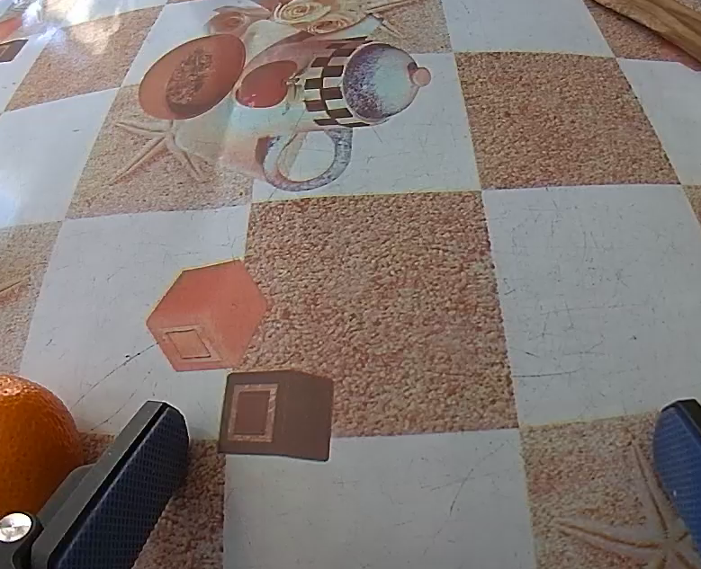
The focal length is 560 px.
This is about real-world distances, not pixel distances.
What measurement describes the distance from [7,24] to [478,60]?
0.26 meters

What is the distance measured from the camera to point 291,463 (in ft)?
0.37

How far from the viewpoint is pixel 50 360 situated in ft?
0.43

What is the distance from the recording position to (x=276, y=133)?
166 mm

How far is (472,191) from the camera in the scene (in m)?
0.15

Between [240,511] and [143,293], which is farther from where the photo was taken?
[143,293]

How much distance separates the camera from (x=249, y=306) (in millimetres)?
135

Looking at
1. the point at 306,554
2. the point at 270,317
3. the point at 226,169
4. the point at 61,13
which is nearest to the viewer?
the point at 306,554

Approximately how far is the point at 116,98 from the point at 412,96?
111 millimetres

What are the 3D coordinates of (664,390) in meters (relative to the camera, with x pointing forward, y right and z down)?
(0.110, 0.071, 0.025)

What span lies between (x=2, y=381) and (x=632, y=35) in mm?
237

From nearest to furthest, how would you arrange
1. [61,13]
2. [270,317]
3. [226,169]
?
[270,317], [226,169], [61,13]

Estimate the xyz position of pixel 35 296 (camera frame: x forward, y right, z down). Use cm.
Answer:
(14.3, -9.2, 0.5)

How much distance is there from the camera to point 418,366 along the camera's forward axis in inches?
4.79

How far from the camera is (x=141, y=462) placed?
3.74 inches

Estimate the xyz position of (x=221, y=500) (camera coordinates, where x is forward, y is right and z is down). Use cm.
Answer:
(11.0, -2.8, 4.6)

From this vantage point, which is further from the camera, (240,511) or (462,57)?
(462,57)

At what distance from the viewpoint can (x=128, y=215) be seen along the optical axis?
0.15 m

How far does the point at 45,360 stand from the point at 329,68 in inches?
5.15

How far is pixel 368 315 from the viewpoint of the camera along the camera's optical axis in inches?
5.10

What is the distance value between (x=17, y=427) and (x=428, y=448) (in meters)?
0.09

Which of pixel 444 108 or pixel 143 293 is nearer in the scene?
pixel 143 293
